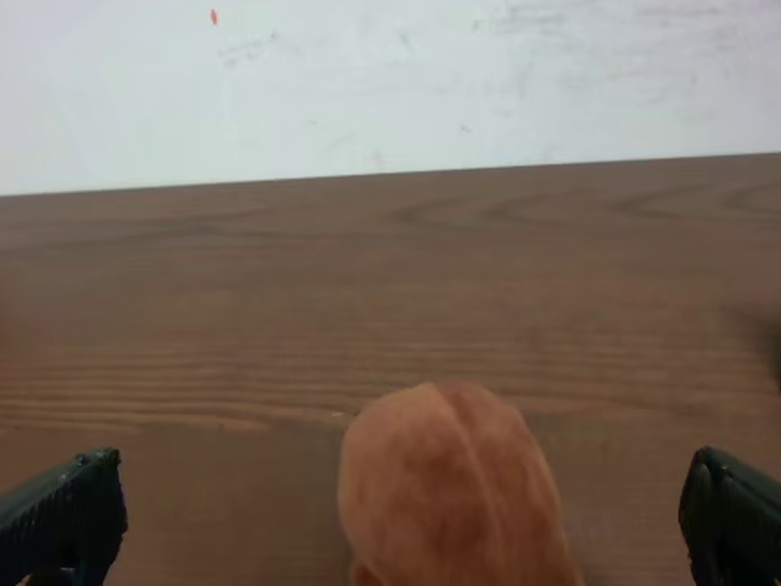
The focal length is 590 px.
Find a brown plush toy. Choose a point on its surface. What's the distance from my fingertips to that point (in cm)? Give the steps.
Where the fingertips would meet: pixel (388, 480), depth ~ 9.5 cm
Brown plush toy: pixel (448, 491), depth ~ 19.5 cm
Forward = object depth - fingertip depth = 19.5 - 9.5 = 10.0 cm
Right of the fingertips ~ 1.9 cm
Down from the fingertips ~ 3.9 cm
Total distance = sqrt(forward**2 + right**2 + down**2) = sqrt(10.0**2 + 1.9**2 + 3.9**2) = 10.9 cm
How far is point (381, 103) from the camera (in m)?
0.57
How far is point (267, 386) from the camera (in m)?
0.36
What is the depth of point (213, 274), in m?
0.47
